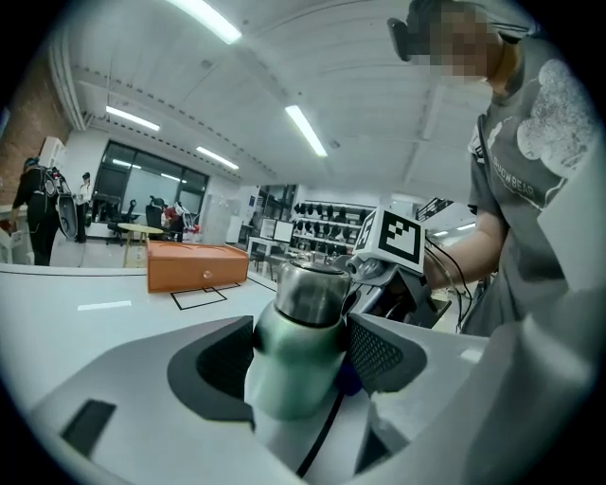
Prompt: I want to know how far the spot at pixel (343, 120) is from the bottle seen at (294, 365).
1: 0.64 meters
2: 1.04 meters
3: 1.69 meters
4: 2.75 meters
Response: 4

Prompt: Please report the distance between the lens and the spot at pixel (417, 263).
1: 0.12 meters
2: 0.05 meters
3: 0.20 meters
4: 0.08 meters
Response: 1

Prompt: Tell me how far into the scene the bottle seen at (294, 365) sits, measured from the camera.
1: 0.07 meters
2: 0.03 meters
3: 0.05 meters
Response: 1

